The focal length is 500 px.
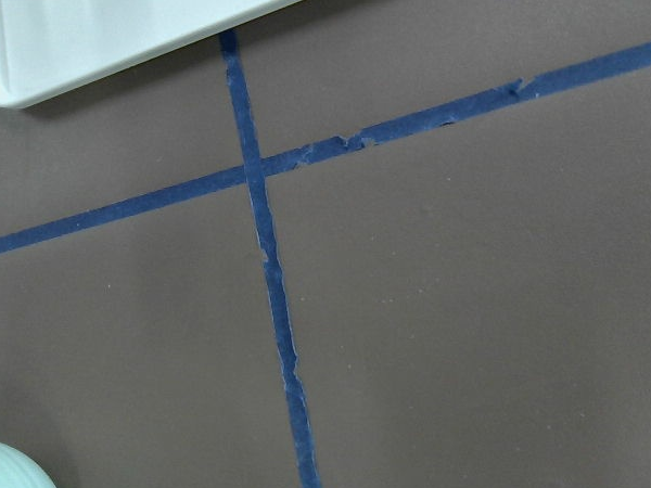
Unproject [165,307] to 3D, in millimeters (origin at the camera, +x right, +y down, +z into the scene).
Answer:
(-87, 35, 272)

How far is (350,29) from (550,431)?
0.679 feet

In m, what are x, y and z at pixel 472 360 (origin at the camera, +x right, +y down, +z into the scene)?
(0.065, 0.052, 0.224)

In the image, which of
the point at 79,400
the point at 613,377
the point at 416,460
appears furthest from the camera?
the point at 79,400

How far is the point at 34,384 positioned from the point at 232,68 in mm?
217

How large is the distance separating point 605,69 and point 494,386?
145 mm

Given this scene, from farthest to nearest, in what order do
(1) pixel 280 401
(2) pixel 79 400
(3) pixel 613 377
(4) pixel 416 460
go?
(2) pixel 79 400 > (1) pixel 280 401 > (4) pixel 416 460 > (3) pixel 613 377

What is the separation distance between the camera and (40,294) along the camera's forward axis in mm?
298

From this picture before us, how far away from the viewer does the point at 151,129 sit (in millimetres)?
282

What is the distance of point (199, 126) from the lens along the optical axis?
27.3 centimetres

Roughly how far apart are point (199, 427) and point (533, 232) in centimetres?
19.1

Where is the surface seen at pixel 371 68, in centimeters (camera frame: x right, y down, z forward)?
(2.3, -8.6, 24.6)

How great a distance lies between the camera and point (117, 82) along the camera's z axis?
0.291 meters

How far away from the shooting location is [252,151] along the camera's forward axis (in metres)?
0.262

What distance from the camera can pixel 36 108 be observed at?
1.013 feet

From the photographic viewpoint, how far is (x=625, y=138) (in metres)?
0.211

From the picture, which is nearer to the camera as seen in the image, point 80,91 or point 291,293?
point 291,293

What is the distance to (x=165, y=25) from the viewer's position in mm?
281

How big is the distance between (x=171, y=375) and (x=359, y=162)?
150 millimetres

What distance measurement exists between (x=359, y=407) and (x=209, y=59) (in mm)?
198

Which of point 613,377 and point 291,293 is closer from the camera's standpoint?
point 613,377

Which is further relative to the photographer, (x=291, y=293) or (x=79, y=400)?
(x=79, y=400)

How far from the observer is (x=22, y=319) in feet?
0.989
